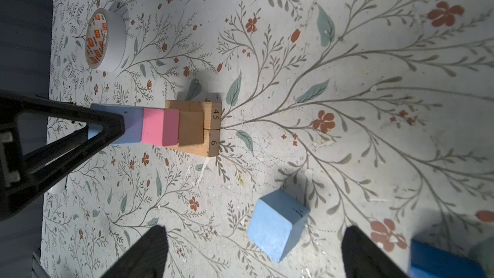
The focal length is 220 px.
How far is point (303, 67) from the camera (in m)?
0.176
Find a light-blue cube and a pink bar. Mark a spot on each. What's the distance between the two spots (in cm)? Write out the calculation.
Light-blue cube: pixel (278, 220), depth ≈ 14.9 cm
Pink bar: pixel (161, 122), depth ≈ 18.0 cm
Difference in the image plane ≈ 10.9 cm
Depth difference = 18.0 - 14.9 = 3.1 cm
Distance = √(difference in the image plane² + depth difference²) = √(10.9² + 3.1²) = 11.3 cm
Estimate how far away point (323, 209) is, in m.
0.162
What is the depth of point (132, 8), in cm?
33.8
